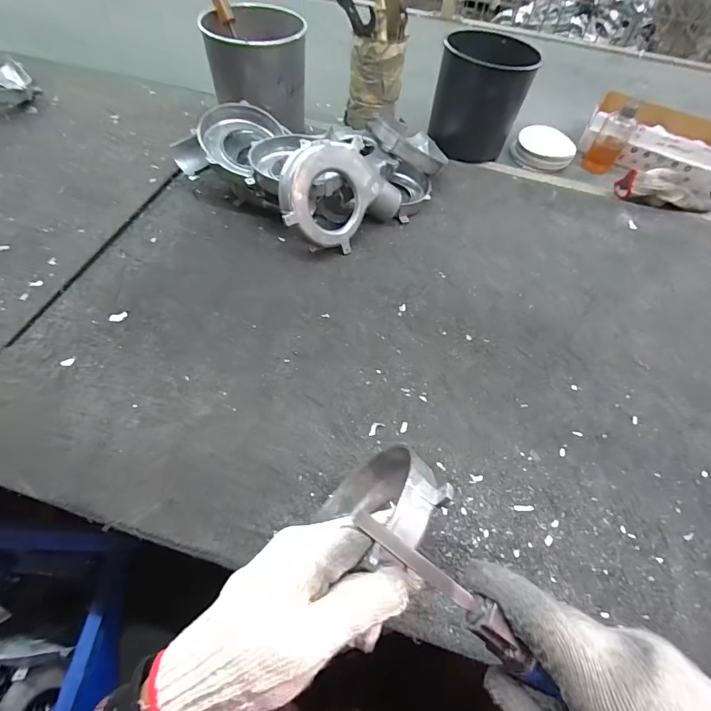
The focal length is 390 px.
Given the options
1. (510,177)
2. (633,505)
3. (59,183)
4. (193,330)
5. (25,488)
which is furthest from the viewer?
(510,177)

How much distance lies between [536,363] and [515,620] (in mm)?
377

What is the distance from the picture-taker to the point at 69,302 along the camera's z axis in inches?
20.85

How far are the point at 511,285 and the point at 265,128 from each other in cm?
49.5

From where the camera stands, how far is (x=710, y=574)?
15.87 inches

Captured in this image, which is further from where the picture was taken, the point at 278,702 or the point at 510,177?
the point at 510,177

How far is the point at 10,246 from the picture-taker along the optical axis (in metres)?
0.58

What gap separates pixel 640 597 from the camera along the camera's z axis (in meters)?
0.39

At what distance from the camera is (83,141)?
29.92 inches

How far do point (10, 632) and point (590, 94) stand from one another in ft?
5.54

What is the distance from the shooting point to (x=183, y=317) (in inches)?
20.88

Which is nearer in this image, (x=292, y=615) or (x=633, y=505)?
(x=292, y=615)

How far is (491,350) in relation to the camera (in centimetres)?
54.3

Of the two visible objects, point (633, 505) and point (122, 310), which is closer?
point (633, 505)

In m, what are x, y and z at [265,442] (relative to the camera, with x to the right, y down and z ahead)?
(-0.102, 0.098, 0.442)

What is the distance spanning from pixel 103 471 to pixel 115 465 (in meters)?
0.01

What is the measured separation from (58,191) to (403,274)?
0.60 meters

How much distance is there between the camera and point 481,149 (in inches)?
31.51

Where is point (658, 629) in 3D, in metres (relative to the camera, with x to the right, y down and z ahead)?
(0.288, 0.261, 0.373)

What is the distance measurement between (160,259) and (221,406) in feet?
0.91

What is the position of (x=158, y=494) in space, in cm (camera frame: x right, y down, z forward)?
(-20.0, 14.1, 39.8)

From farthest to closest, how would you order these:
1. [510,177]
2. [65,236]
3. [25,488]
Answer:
1. [510,177]
2. [65,236]
3. [25,488]

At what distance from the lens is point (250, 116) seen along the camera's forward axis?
66.6cm
